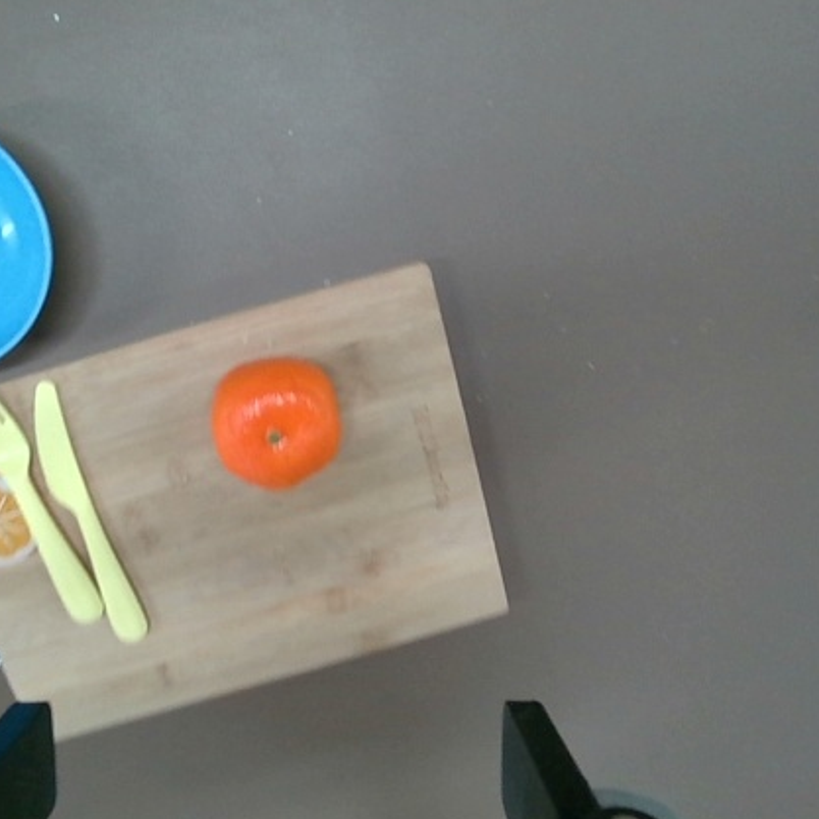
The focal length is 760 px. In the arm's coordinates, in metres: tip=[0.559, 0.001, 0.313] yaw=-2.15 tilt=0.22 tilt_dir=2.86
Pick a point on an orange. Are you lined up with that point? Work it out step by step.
Orange: pixel (275, 407)
Spot straight below the gripper: (277, 413)
Offset right in the image ≈ -0.001 m
Offset up in the image ≈ 0.003 m
Image right, in the arm's axes = (cos(yaw), sin(yaw)) = (cos(-2.15), sin(-2.15)) = (-0.547, -0.837)
Image up, in the arm's axes = (-sin(yaw), cos(yaw)) = (0.837, -0.547)
Move = offset right × image right + offset up × image up = -0.001 × (-0.547, -0.837) + 0.003 × (0.837, -0.547) = (0.003, -0.001) m
New position = tip + move = (0.559, 0.001) + (0.003, -0.001) = (0.562, 0.000) m
Distance to move = √(0.003² + (-0.001)²) = 0.003 m
Lined up (within 0.02 m)? 0.003 < 0.02, so yes
